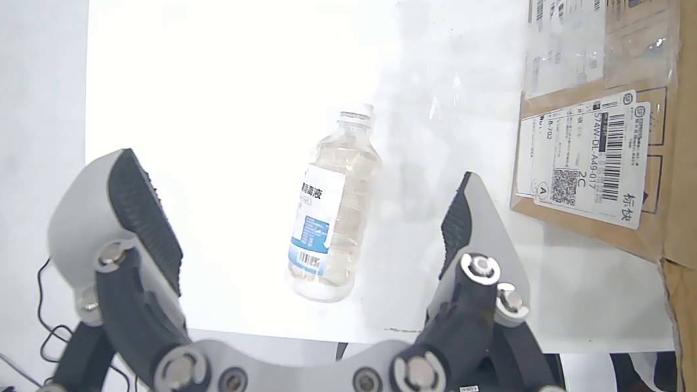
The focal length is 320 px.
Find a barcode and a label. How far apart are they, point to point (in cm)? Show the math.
Barcode: pixel (617, 121), depth ~ 18.8 cm
Label: pixel (567, 29), depth ~ 25.3 cm
Gap in the image plane ~ 8.9 cm
Depth gap = 25.3 - 18.8 = 6.5 cm
Total distance = sqrt(gap in the image plane**2 + depth gap**2) = sqrt(8.9**2 + 6.5**2) = 11.0 cm
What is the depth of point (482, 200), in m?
0.110
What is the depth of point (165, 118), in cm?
35.3
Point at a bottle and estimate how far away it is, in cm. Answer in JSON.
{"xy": [337, 185], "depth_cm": 26.8}
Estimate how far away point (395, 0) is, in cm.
32.7
